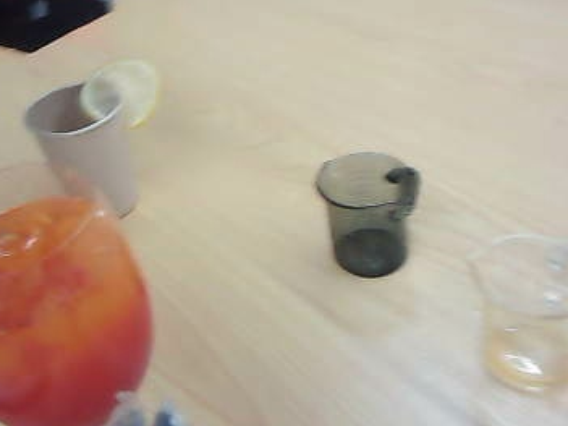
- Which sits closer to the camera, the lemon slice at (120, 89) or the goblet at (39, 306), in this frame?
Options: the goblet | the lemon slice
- the goblet
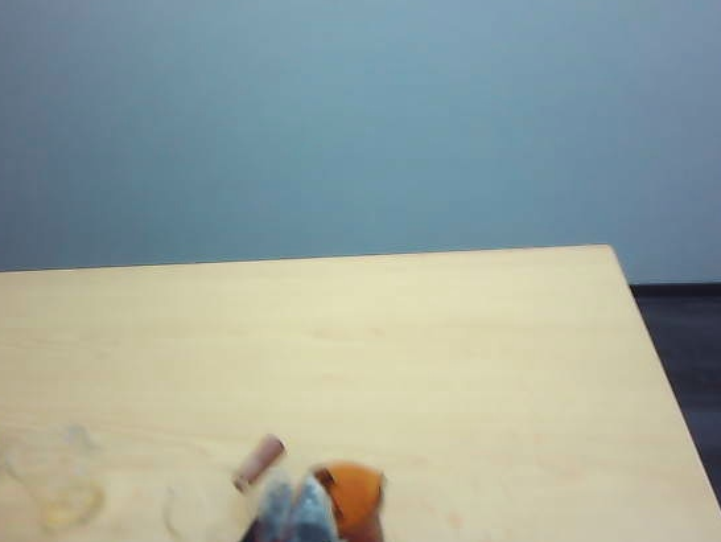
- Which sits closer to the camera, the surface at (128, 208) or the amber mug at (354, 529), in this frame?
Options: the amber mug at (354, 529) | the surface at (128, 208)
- the amber mug at (354, 529)
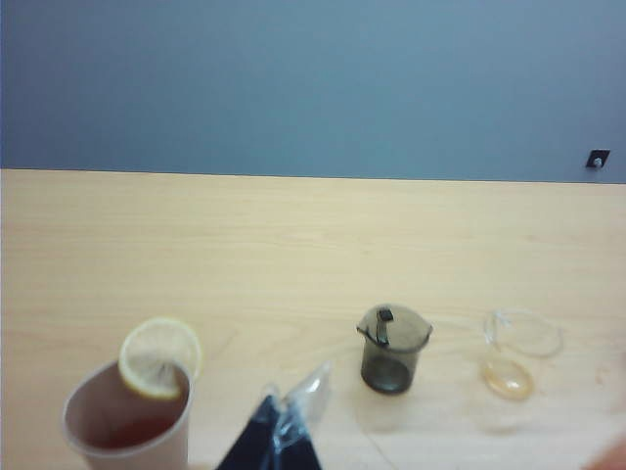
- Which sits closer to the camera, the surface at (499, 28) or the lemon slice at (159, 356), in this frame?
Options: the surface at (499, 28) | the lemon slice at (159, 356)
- the lemon slice at (159, 356)
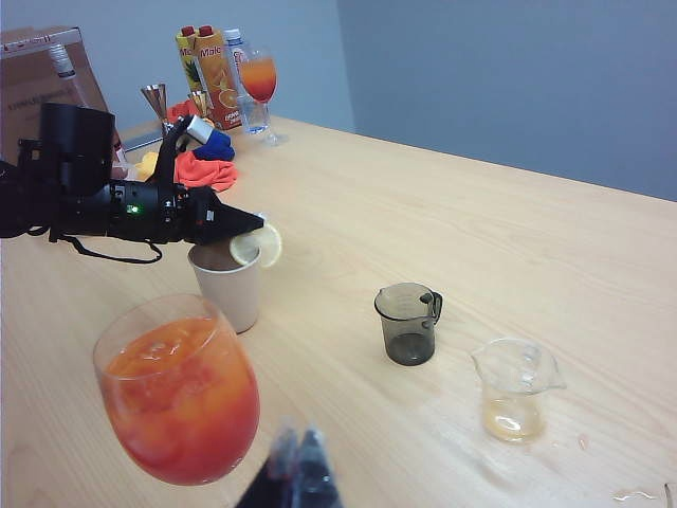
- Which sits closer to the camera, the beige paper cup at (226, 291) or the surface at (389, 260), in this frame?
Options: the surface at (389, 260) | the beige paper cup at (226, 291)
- the beige paper cup at (226, 291)
